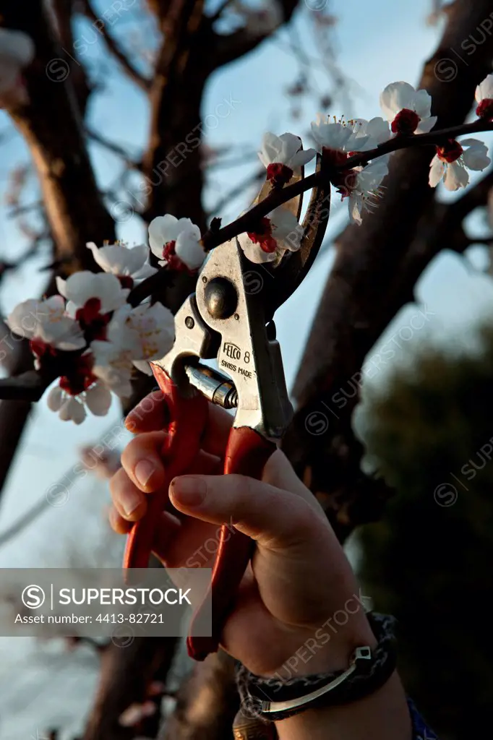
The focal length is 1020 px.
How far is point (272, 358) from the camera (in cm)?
40.5
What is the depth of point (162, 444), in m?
0.455
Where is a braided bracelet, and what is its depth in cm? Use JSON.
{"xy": [322, 683], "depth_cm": 42.7}
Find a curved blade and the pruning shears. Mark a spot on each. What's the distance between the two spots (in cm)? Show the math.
Curved blade: pixel (306, 250), depth ≈ 40.0 cm
Pruning shears: pixel (235, 386), depth ≈ 41.4 cm
Difference in the image plane ≈ 6.1 cm
Depth difference = 41.4 - 40.0 = 1.4 cm
Straight-line distance = √(difference in the image plane² + depth difference²) = √(6.1² + 1.4²) = 6.3 cm
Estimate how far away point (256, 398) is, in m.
0.397
